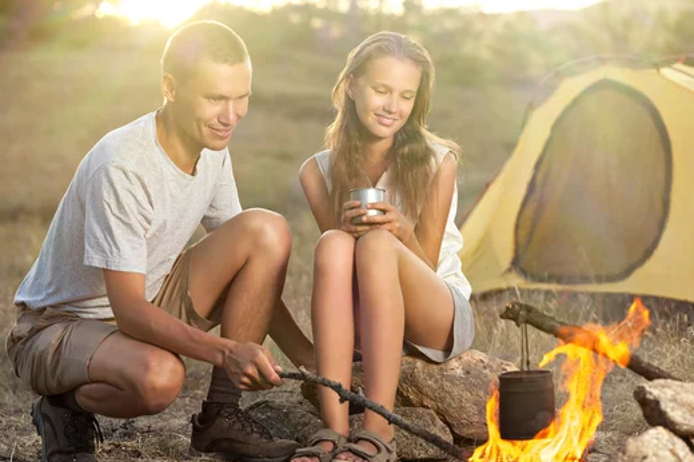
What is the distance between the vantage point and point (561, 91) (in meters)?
7.04

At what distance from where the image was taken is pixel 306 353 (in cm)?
395

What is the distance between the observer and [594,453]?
3.55 m

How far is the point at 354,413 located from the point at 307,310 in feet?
7.25

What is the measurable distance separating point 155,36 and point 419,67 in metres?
26.5

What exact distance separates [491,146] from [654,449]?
17479 millimetres

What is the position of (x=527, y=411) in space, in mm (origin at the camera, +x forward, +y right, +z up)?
(2958, 548, -548)

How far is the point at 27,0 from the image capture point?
1016 inches

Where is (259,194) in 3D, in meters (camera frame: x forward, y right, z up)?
(14.53, -1.29, 0.54)

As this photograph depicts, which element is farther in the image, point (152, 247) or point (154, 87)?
point (154, 87)

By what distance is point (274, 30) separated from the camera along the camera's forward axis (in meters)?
33.4

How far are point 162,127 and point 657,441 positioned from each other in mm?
2058

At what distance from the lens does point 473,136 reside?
21.0 metres

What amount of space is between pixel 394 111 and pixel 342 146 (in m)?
0.29

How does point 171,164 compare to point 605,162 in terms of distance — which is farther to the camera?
point 605,162

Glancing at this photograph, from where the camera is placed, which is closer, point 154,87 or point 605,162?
point 605,162

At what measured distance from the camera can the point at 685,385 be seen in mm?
2815

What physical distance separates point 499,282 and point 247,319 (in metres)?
3.39

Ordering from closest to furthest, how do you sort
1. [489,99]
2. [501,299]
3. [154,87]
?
1. [501,299]
2. [154,87]
3. [489,99]

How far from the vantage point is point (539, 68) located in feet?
109

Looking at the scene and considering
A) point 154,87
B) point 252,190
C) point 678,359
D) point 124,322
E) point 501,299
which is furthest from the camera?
point 154,87

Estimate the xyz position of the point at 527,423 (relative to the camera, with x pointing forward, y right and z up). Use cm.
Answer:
(297, 55, -59)

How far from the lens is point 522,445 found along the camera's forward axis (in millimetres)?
3103
